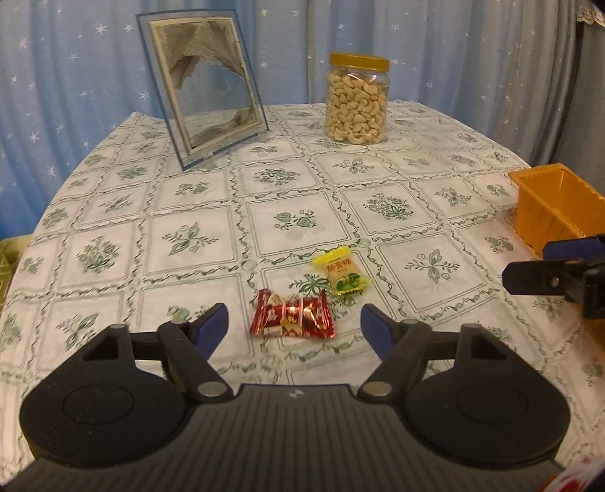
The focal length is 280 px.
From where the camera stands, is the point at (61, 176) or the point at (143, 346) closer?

point at (143, 346)

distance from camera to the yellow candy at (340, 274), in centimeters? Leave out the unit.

20.0

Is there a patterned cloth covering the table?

Yes, there is

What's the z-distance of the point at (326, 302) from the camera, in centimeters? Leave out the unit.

18.1

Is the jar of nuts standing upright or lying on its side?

Standing upright

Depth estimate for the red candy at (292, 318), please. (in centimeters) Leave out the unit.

17.3

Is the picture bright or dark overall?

Bright

